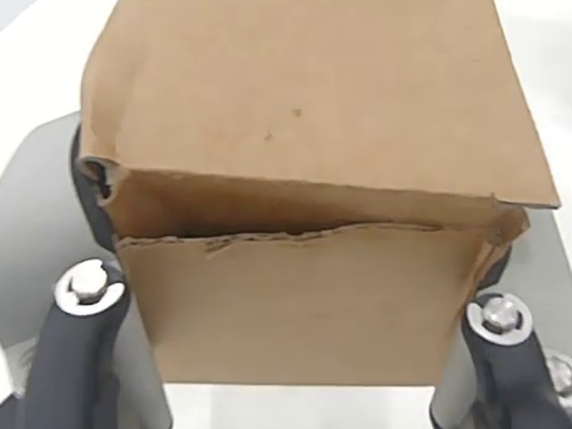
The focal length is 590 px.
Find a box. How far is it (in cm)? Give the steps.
Pixel: (312, 142)
Endpoints: (82, 157), (545, 163)
Apparent size = √((545 - 82)² + (163 - 157)²) = 463 px
Real size ≈ 7.9 cm
Depth = focal length · real size / apparent size = 590 · 7.9 / 463 = 10.1 cm
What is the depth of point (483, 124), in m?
0.107
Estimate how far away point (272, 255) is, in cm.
10.2
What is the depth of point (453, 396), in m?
0.095
